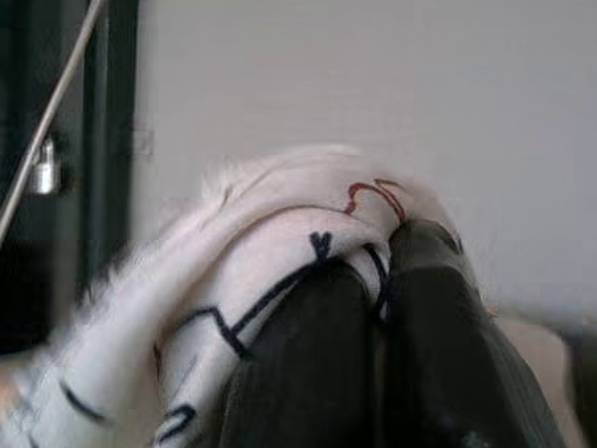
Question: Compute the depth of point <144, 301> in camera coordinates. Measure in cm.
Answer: Somewhere near 7 cm.

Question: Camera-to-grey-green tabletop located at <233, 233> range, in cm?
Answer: This photo doesn't show any grey-green tabletop.

